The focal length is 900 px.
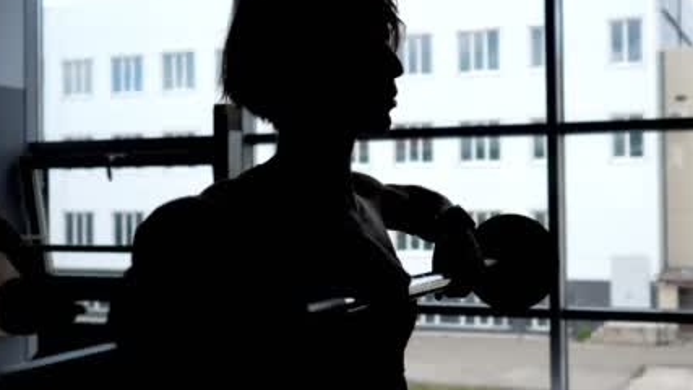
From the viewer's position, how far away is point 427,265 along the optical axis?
0.99m

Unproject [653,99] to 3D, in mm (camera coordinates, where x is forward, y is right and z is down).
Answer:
(3694, 1284, -397)

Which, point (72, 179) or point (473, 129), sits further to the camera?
point (72, 179)

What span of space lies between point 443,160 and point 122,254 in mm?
1591

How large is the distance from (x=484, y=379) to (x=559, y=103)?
1.43 metres

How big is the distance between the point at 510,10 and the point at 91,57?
228cm

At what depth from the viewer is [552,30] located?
3733 millimetres

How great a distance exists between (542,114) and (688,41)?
704mm

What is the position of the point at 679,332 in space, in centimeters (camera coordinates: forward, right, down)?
(368, 138, 57)

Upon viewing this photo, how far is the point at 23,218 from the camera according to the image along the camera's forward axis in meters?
4.88

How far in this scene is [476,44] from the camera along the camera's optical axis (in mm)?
4083

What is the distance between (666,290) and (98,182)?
2899 millimetres

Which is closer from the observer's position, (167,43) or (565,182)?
(565,182)

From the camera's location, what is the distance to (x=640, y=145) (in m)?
3.72

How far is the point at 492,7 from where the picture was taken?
3986 mm

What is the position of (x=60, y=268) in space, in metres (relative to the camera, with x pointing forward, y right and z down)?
(4.87, -1.51, 0.39)

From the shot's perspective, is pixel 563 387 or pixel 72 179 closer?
pixel 563 387

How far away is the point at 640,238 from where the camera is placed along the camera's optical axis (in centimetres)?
387

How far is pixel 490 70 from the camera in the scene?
13.1ft

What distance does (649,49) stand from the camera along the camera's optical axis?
3778 mm

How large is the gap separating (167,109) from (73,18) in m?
0.83
